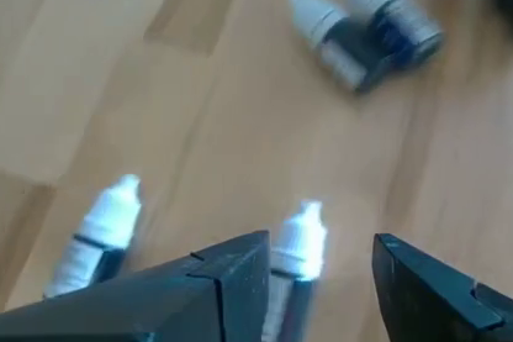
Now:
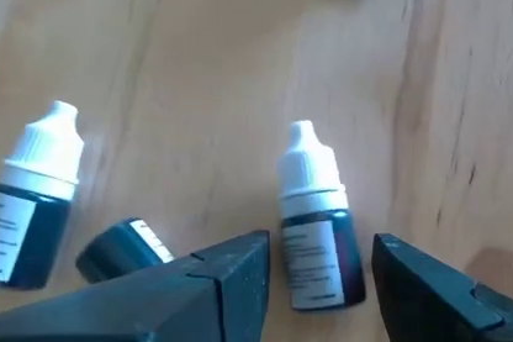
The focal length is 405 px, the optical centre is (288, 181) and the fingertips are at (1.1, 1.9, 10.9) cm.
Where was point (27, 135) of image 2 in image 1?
[101, 198]
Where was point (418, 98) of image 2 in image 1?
[408, 190]
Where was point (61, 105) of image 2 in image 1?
[128, 178]
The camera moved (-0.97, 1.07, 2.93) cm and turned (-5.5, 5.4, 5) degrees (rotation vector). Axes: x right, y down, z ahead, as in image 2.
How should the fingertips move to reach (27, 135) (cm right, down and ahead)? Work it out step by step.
Same point in image 1: (101, 198)
Lens distortion: small
Corrected for the turn = (101, 198) rotated by (5.5, -5.4, -5) degrees = (53, 178)
Shift in y = 178 - 135 = 43 px
Pixels from centre = 178 - 181 = -3 px
Depth = (focal length * move down - pixels from centre * move ahead) / shift = (405 * 1.07 - (-3) * 2.93) / 43 = (433.35 - (-8.79)) / 43 = 442.14 / 43 = 10.3 cm
Right of the camera = (x - centre x) * depth / focal length = (27 - 288) * 10.3 / 405 = -6.6 cm
Down from the camera = (y - centre y) * depth / focal length = (135 - 181) * 10.3 / 405 = -1.2 cm
Offset = (right, down, depth) - fingertips = (-6.6, -1.2, 10.3) - (1.1, 1.9, 10.9) = (-7.7, -3.1, -0.6) cm
Between the fingers? no
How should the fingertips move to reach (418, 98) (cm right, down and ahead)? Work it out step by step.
Same point in image 1: (408, 190)
Lens distortion: small
Corrected for the turn = (408, 190) rotated by (5.5, -5.4, -5) degrees = (367, 143)
Shift in x = 367 - 418 = -51 px
Pixels from centre = 367 - 288 = 79 px
Depth = (focal length * move right - pixels from centre * move ahead) / shift = (405 * (-0.97) - 79 * 2.93) / (-51) = (-392.85 - 231.47) / (-51) = -624.32 / (-51) = 12.2 cm
Right of the camera = (x - centre x) * depth / focal length = (418 - 288) * 12.2 / 405 = 3.9 cm
Down from the camera = (y - centre y) * depth / focal length = (98 - 181) * 12.2 / 405 = -2.5 cm
Offset = (right, down, depth) - fingertips = (3.9, -2.5, 12.2) - (1.1, 1.9, 10.9) = (2.8, -4.4, 1.3) cm
Between the fingers? no
